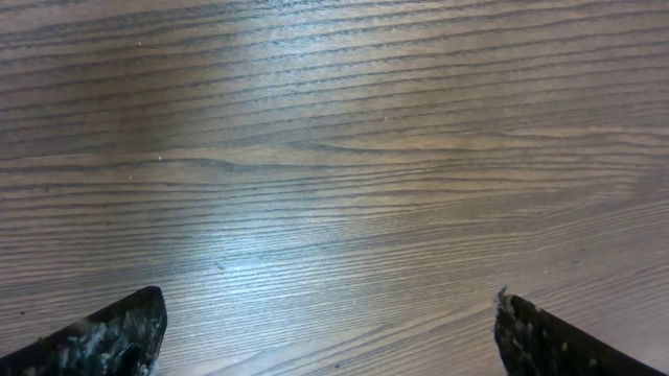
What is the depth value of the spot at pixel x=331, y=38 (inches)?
7.5
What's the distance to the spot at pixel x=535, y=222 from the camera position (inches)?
11.6
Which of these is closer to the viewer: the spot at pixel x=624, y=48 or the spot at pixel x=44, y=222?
spot at pixel x=44, y=222
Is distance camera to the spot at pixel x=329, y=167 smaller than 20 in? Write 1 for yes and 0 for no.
1
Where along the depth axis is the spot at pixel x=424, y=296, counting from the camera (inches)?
11.4
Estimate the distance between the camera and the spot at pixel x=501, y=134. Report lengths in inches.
9.8
